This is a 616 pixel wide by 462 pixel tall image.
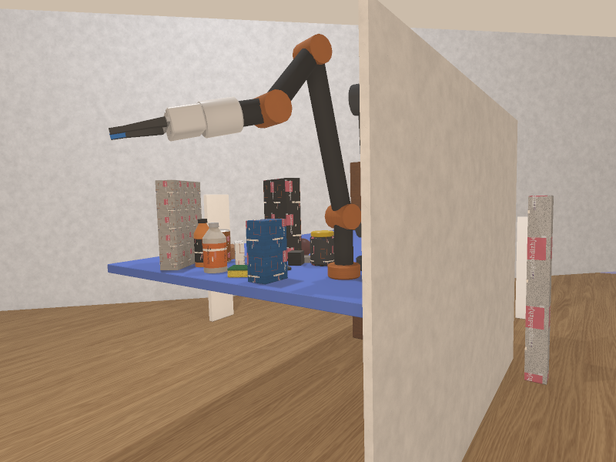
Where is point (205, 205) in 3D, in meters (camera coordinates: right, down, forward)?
(-0.742, -0.182, 2.887)

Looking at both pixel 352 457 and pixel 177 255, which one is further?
pixel 352 457

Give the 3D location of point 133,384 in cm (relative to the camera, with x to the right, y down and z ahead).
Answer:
(-86.9, 76.5, 197.7)

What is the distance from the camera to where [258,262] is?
0.995 metres

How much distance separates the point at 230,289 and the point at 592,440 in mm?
1446

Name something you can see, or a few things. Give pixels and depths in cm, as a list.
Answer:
- box [239,252]: 124.7 cm
- bottle [214,250]: 114.9 cm

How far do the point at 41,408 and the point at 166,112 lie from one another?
1.731m

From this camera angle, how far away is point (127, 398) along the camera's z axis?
1840 mm

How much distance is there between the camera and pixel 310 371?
2075 millimetres

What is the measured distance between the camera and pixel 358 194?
96.06 inches

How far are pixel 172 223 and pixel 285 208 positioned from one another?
0.362m

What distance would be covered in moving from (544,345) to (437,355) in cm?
107.1

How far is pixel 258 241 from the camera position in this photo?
3.244 feet

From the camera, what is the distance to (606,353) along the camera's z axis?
2.214m

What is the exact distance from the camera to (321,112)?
96.2cm

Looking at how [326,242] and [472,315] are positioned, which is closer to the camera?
[326,242]

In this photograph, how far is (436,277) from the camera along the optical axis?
1075 mm

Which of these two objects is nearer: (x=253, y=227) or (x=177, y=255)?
(x=253, y=227)
